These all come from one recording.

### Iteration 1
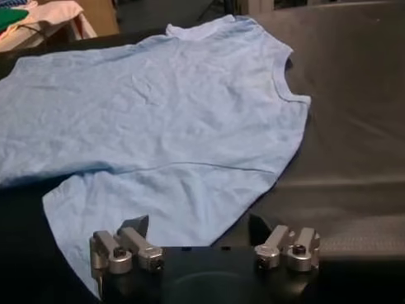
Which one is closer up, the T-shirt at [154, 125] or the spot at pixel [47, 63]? T-shirt at [154, 125]
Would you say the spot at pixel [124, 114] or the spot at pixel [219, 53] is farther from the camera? spot at pixel [219, 53]
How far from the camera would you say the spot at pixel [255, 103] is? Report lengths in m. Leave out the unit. 0.346
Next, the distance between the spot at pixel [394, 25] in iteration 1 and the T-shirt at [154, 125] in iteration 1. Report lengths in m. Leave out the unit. 0.420

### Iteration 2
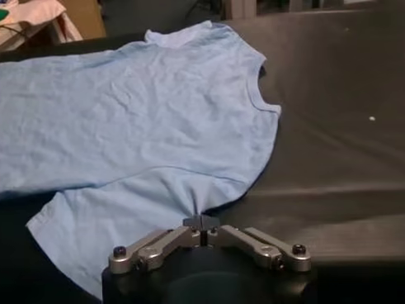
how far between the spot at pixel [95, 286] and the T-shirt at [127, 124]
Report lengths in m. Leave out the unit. 0.226

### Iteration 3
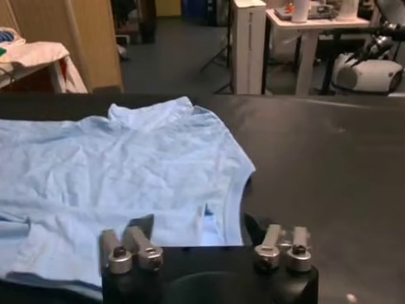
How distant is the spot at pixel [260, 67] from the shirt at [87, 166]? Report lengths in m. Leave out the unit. 1.007
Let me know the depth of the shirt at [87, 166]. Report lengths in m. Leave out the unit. 0.368

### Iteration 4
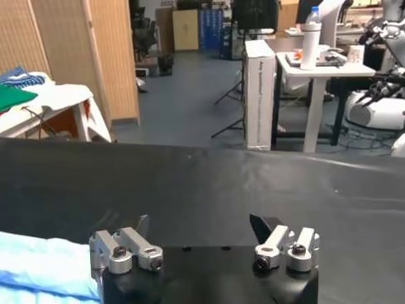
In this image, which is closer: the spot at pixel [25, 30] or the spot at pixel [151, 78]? spot at pixel [25, 30]
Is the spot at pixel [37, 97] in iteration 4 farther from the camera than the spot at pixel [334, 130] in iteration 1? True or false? true

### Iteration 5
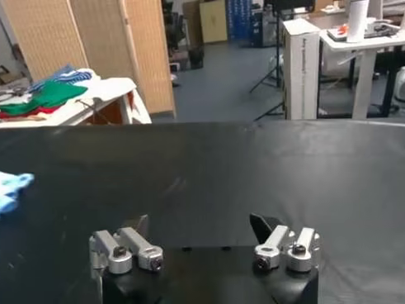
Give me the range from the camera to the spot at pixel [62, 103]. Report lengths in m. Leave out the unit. 1.000
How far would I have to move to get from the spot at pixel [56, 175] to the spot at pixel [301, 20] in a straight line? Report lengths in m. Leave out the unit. 1.495
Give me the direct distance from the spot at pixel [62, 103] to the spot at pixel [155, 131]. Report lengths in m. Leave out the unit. 0.543
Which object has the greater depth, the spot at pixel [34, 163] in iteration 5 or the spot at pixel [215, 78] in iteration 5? spot at pixel [215, 78] in iteration 5
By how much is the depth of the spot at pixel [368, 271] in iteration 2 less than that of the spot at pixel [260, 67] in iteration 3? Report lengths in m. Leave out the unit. 0.978

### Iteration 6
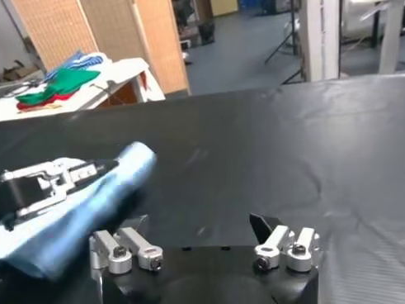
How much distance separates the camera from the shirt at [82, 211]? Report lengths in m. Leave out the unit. 0.294
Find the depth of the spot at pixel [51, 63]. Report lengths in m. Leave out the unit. 2.285
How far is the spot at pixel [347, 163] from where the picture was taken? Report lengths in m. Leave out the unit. 0.362
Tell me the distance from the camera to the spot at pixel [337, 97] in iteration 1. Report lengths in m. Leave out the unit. 0.338
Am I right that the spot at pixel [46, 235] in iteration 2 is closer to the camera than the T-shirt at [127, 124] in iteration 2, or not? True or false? true
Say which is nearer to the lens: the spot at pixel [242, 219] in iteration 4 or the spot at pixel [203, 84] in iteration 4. spot at pixel [242, 219] in iteration 4
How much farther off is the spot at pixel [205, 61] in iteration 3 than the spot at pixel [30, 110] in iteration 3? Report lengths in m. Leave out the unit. 3.093
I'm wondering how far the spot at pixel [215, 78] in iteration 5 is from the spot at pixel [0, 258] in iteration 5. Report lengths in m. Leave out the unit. 4.101
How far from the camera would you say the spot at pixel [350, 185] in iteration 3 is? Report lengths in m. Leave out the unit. 0.328
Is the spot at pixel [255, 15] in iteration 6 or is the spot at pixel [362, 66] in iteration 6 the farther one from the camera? spot at pixel [255, 15] in iteration 6
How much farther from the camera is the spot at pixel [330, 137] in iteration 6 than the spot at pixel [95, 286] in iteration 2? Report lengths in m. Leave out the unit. 0.184
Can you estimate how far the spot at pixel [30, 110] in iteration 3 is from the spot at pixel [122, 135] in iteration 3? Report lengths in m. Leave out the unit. 0.255
